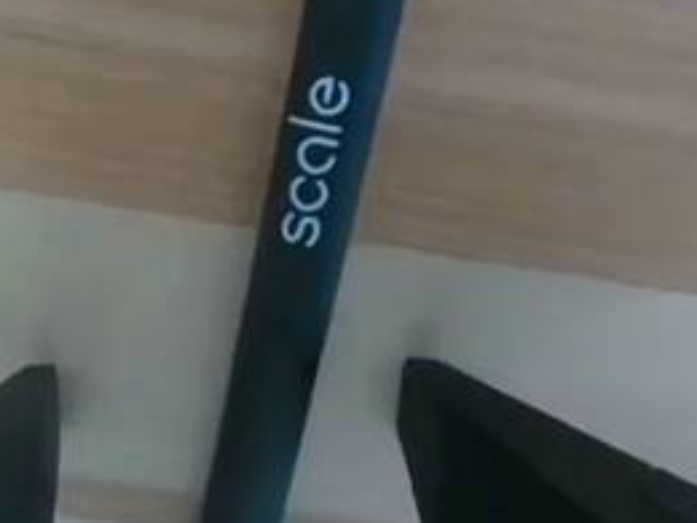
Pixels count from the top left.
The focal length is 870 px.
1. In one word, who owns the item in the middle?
Unknown
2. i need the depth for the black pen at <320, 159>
9.4 cm
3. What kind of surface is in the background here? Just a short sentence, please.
It is a light wood-coloured surface with a broad whitish area across it.
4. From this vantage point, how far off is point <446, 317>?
10.7 cm
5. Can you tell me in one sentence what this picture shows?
A dark, pen-like stick printed with the word "scale" in white is seen close up, with dark gripper fingers at the lower edges of the view.
